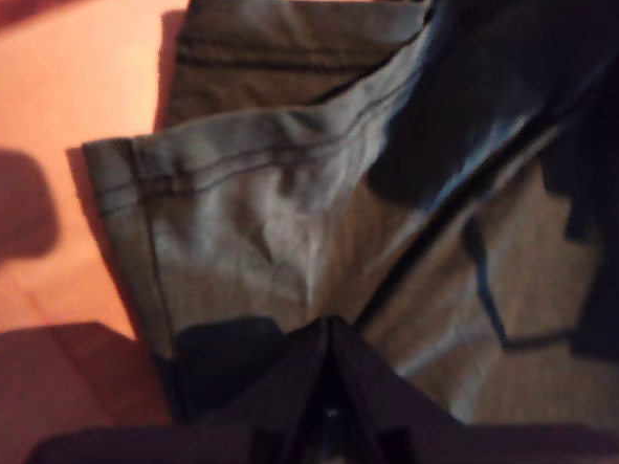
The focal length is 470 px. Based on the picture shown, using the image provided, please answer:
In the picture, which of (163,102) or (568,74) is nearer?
(163,102)

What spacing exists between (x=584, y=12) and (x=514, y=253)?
8.0 centimetres

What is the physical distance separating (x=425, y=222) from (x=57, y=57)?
4.12 inches

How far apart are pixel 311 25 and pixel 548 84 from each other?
3.26 inches

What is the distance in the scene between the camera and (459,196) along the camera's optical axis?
14.8 centimetres

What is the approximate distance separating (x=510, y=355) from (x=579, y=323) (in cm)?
3.0

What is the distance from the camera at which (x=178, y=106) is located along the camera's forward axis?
0.115 metres

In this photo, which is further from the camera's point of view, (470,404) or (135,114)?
(470,404)

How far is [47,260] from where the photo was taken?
10.9cm

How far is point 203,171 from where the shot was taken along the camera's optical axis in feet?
0.370

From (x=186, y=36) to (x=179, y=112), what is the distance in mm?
18

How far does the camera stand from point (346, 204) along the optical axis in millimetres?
134

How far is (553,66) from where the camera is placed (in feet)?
0.498

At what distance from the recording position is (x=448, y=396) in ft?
0.492

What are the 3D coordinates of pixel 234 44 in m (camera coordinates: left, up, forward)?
(0.018, 0.046, 0.117)

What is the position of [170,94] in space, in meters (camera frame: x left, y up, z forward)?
(0.033, 0.032, 0.112)

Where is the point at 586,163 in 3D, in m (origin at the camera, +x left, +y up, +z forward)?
(-0.096, 0.024, 0.164)

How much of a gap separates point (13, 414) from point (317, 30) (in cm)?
11.9

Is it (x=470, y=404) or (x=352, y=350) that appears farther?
(x=470, y=404)

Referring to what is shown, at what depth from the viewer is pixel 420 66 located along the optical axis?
5.40 inches

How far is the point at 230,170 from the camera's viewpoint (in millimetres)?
116
